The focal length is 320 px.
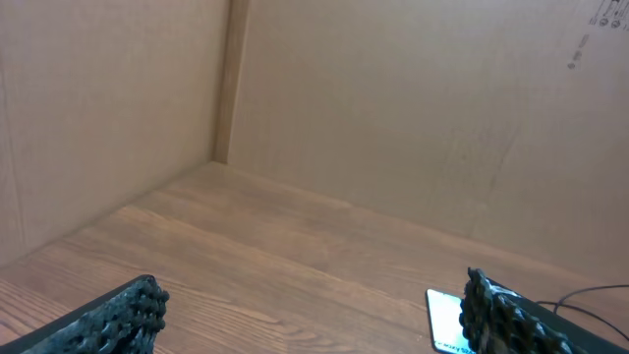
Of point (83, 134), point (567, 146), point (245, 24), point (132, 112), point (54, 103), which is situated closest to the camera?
point (54, 103)

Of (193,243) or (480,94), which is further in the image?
(480,94)

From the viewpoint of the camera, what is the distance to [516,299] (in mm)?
74

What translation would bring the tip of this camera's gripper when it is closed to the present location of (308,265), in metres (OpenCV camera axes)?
(-0.015, 0.157, 0.597)

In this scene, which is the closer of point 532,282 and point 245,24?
point 532,282

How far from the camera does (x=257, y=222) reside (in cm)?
80.7

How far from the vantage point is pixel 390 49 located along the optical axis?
0.86m

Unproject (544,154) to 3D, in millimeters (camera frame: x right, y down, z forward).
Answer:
(612, -62, 845)

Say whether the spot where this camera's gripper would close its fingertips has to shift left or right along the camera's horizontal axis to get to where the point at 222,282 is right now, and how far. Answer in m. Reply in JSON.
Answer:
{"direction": "left", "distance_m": 0.173}

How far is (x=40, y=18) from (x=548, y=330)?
2.219ft

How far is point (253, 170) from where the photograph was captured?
42.68 inches

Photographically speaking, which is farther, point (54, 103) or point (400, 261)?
point (400, 261)

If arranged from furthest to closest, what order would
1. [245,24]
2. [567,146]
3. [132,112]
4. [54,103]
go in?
[245,24], [567,146], [132,112], [54,103]

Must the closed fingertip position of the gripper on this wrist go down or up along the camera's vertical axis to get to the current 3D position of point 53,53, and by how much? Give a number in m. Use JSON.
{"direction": "up", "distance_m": 0.234}

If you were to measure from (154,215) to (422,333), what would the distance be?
0.63 meters

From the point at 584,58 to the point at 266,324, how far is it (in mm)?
928

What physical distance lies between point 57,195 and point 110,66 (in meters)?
0.26

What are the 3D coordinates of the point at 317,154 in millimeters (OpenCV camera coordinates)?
(7, -72, 1006)

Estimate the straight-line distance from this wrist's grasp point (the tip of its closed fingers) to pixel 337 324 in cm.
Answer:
52.1

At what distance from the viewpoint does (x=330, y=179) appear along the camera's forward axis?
1.02m

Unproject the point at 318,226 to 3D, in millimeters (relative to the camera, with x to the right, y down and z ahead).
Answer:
(9, 129, 852)

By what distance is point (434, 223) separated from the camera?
98.2 cm

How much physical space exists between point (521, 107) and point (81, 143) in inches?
39.94

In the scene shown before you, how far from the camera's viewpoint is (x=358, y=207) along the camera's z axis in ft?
3.28

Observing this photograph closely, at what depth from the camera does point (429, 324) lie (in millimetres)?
608

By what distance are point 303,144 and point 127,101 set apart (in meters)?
0.49

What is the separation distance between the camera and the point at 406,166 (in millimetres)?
950
